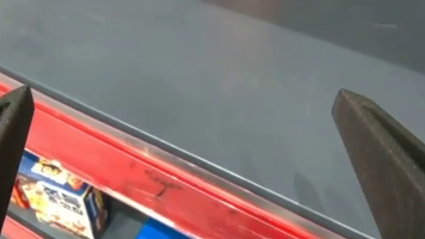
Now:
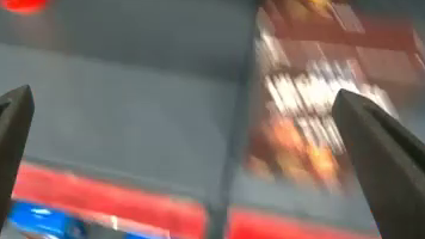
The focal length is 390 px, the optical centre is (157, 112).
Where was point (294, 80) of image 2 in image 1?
out of view
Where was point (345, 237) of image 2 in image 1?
out of view
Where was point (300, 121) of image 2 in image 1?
out of view
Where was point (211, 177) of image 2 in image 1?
out of view
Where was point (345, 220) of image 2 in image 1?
out of view
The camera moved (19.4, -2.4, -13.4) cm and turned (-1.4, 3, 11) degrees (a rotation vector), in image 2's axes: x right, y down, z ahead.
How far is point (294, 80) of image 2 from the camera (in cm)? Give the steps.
In image 1: out of view, so can't triangulate
Estimated depth ≈ 28.3 cm
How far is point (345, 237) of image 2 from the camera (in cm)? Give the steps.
In image 1: out of view, so can't triangulate
Estimated depth ≈ 33.9 cm
